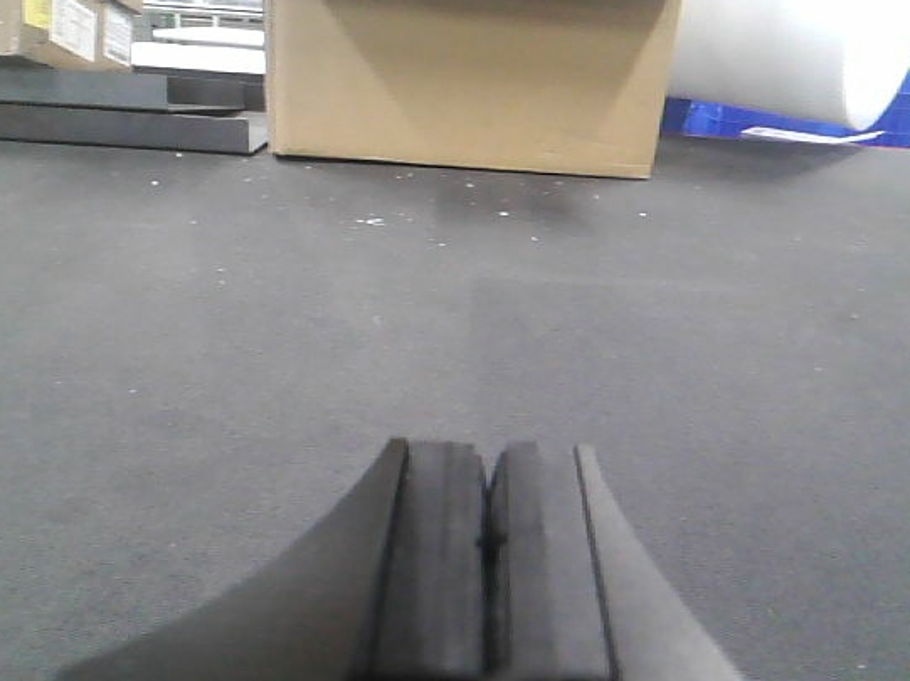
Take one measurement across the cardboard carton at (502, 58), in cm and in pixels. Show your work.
Real size ≈ 43.6 cm
Opposite edges: (270, 44), (668, 68)
Size in pixels = √((668 − 270)² + (68 − 44)²) = 399 px
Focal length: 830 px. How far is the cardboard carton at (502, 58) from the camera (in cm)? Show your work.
Distance = focal length × real size / size in pixels = 830 × 43.6 / 399 = 90.7 cm
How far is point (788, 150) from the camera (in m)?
1.247
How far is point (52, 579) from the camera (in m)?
0.297
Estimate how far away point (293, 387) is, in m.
0.441
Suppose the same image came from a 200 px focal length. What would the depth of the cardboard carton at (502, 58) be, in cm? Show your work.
Distance = focal length × real size / size in pixels = 200 × 43.6 / 399 = 21.9 cm
